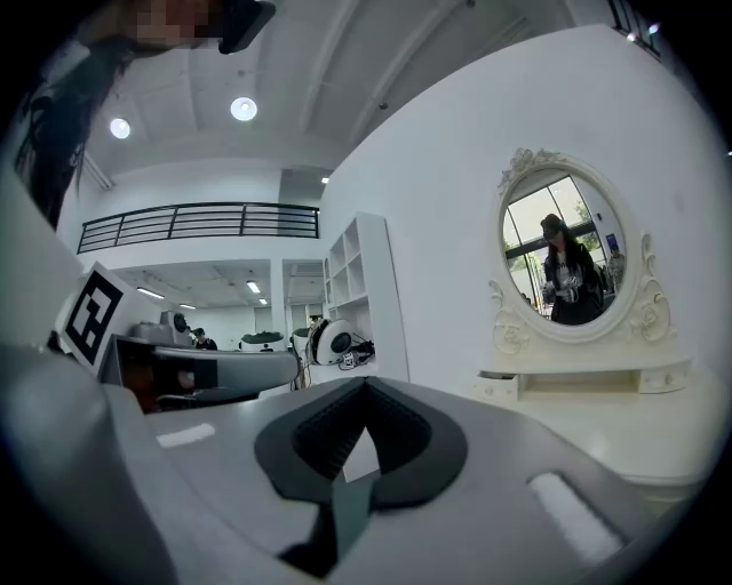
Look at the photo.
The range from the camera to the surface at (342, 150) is 4122 millimeters.
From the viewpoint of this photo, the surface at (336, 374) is 1085 millimeters away.
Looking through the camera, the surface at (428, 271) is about 987 millimeters away.
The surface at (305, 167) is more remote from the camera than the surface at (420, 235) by 2786 millimeters.
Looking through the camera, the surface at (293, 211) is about 3474 millimeters away.
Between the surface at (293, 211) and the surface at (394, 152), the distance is 3023 millimeters.
